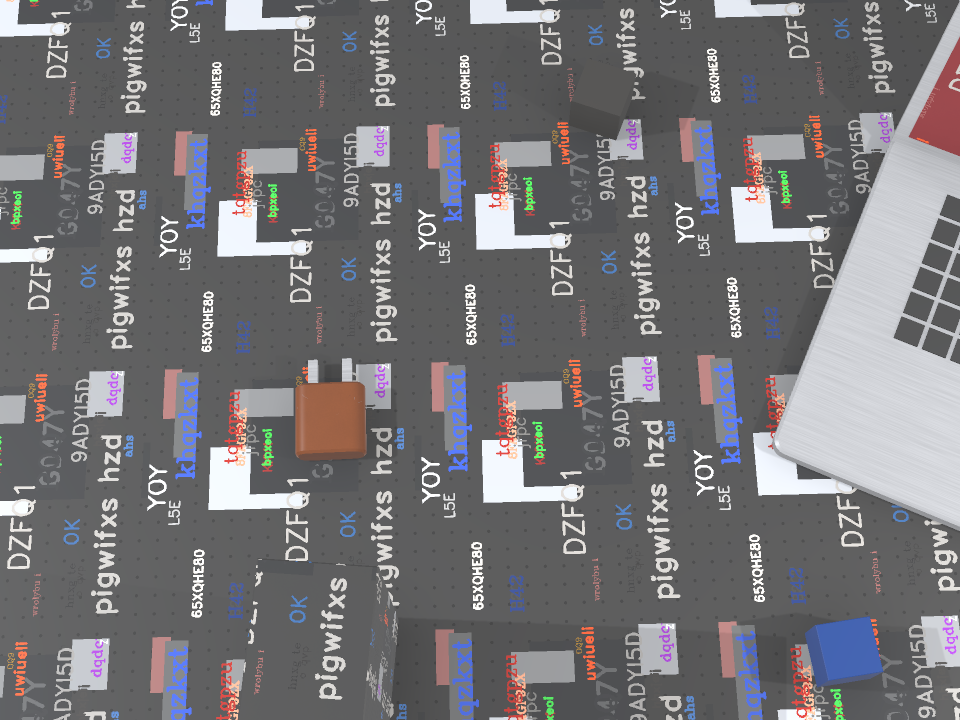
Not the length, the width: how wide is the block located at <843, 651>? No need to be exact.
4 centimeters.

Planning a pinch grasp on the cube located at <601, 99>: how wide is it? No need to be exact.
4 centimeters.

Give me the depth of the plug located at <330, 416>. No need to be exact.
94 centimeters.

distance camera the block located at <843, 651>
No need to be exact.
88 centimeters.

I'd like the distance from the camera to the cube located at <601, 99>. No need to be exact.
100 centimeters.

